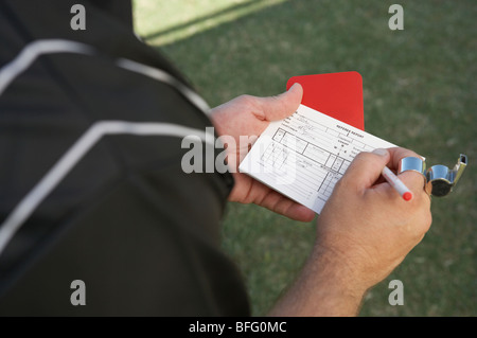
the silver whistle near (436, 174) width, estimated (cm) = 2.9
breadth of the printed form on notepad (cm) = 11.2
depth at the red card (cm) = 68.8
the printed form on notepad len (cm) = 16.7
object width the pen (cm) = 0.9
